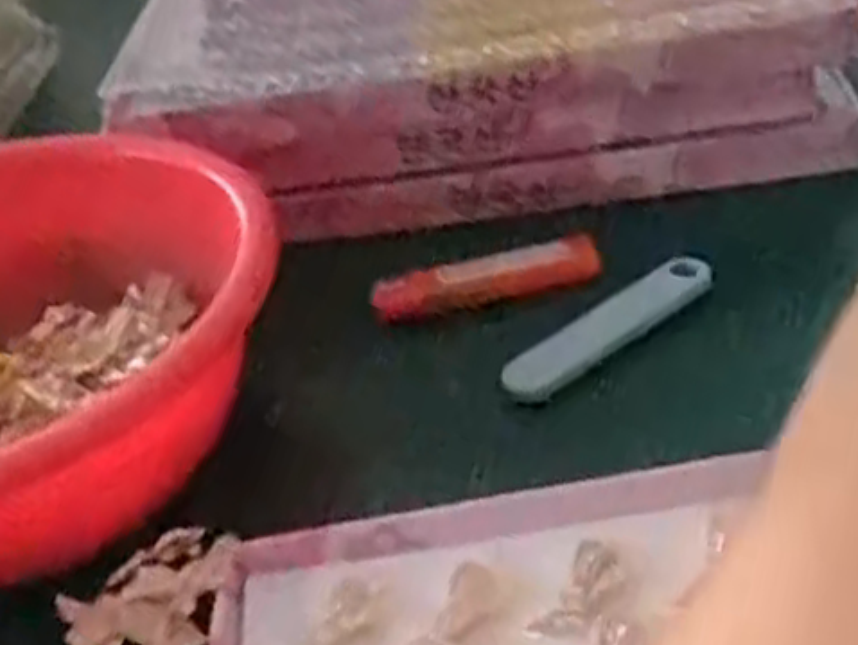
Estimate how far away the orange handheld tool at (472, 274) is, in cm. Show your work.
Opposite edges: (372, 305), (600, 255)
Real span across the view ~ 8.5 cm
Span in the image = sqrt((600 - 372)**2 + (305 - 255)**2) = 233 px
Focal length ~ 1280 px
Distance from the camera = focal length * real span / span in the image = 1280 * 8.5 / 233 = 46.7 cm
